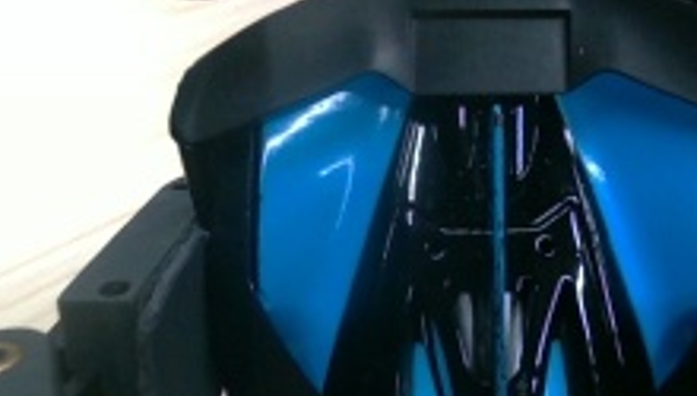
The distance from the camera to point 603,277 is 70 mm.
The depth of point 179,210 is 85 mm.
The distance between the lens and point 597,137 is 68 mm.
